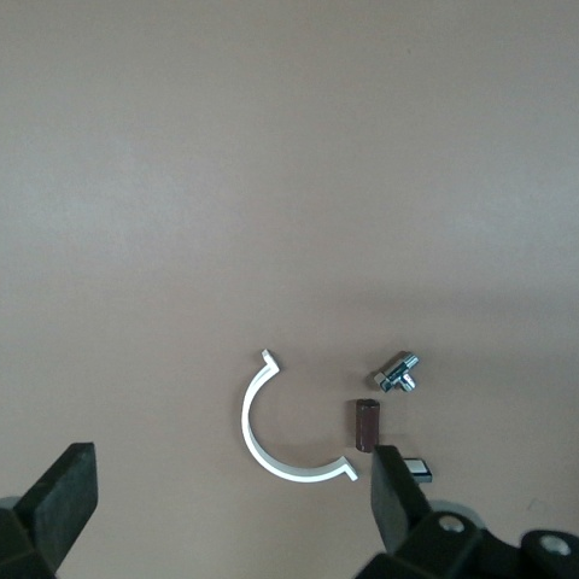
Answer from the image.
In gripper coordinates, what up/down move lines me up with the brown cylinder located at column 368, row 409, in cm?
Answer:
Down by 11.7 centimeters.
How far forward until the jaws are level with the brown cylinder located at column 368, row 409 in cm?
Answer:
Around 40.8 centimeters.
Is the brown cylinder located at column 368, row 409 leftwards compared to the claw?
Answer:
No.
